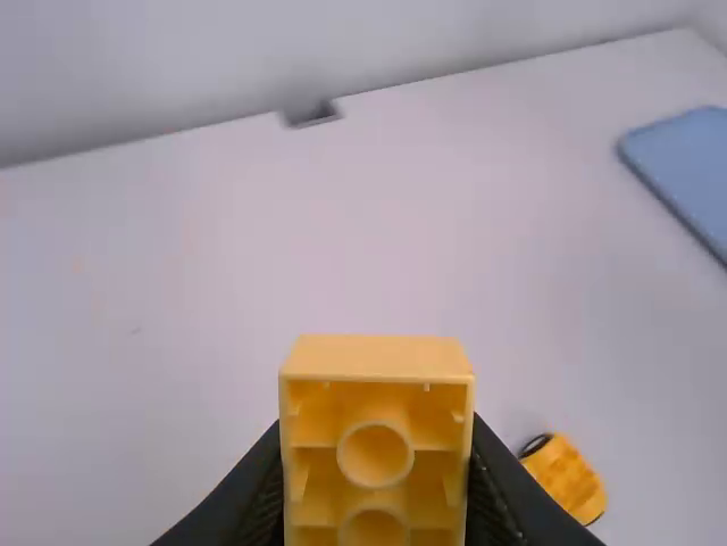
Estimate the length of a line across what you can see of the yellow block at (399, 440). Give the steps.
Actual size ≈ 3.3 cm
Edges: (281, 440), (470, 440)
Apparent size = 470 - 281 = 189 px
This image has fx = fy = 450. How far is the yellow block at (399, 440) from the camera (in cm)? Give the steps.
Distance = focal length × actual size / apparent size = 450 × 3.3 / 189 = 7.9 cm
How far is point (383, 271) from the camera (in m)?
0.40
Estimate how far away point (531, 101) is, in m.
0.58
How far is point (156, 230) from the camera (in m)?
0.37
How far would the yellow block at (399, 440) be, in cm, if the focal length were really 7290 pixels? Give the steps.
Distance = focal length × actual size / apparent size = 7290 × 3.3 / 189 = 127.3 cm
